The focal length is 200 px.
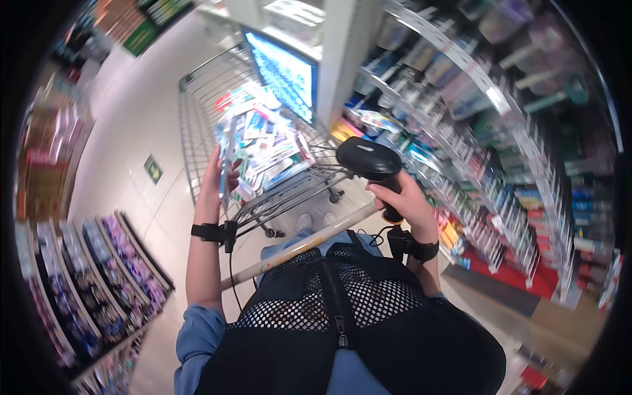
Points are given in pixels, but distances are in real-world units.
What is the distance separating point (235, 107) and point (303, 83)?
1.129ft

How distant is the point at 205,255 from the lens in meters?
0.329

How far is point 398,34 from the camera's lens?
43.8 centimetres

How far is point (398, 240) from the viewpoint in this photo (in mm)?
338

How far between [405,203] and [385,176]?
2.16 inches

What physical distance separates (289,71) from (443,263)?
187.3 cm

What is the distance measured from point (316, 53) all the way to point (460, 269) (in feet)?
5.791

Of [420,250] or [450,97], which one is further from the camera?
[450,97]

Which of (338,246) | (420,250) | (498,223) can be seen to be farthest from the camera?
(498,223)

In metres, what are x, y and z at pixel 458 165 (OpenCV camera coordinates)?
(0.481, -0.133, 0.576)

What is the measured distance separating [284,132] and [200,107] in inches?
18.84

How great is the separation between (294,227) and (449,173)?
3.314 ft

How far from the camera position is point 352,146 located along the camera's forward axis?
0.298 metres

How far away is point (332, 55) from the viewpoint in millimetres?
471

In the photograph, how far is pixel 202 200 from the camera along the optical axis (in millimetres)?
364

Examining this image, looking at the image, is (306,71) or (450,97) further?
(306,71)

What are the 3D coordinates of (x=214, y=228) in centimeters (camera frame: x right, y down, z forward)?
(-21.5, 5.2, 36.9)

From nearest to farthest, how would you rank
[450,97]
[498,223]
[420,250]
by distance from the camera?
[420,250] → [450,97] → [498,223]

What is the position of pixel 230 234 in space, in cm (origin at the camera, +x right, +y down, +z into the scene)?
(-18.9, 6.6, 39.3)

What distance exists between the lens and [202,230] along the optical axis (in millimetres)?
347

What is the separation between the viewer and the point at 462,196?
89.8cm

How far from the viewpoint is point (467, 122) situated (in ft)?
1.917
